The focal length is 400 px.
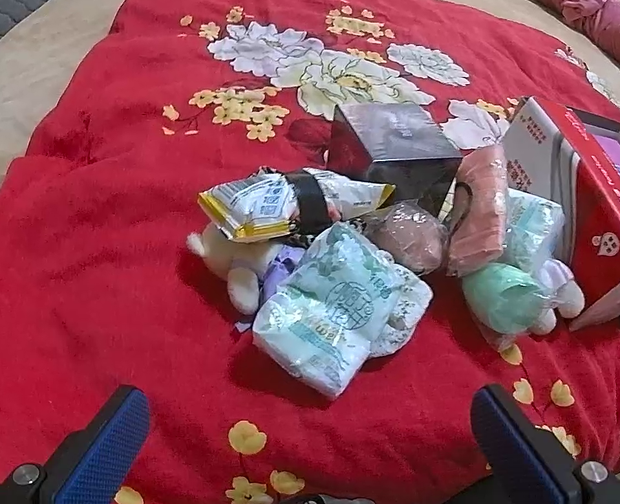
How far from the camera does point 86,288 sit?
0.230 m

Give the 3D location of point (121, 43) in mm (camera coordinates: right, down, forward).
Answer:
(-233, -263, 406)

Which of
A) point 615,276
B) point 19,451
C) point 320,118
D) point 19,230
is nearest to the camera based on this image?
point 19,451

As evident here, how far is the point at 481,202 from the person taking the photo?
0.236 m

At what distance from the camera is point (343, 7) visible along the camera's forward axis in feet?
1.771

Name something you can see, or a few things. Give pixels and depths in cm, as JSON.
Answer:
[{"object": "pale green tissue pack", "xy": [339, 310], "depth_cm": 19.8}, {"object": "pink cloth pack", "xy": [479, 204], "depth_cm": 23.7}, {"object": "brownish bagged ball", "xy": [414, 236], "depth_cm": 24.5}, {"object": "red tissue pack", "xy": [595, 204], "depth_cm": 23.1}, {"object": "red floral blanket", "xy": [71, 288], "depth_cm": 22.8}, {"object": "beige bed", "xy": [13, 80], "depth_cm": 37.4}]

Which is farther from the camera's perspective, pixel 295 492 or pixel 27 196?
pixel 27 196

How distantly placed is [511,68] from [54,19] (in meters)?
0.765

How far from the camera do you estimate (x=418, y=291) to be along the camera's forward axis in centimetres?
22.8

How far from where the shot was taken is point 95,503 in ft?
0.237

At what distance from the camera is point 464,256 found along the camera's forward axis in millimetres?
229

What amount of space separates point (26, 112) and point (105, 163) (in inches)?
6.96

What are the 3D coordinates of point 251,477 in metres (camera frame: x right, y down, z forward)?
(-0.030, 0.113, 0.176)

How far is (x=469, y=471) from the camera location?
0.632 feet

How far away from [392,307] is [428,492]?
112 millimetres

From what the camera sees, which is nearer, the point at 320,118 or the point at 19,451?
the point at 19,451

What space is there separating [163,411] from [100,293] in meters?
0.093

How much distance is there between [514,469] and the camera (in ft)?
0.257
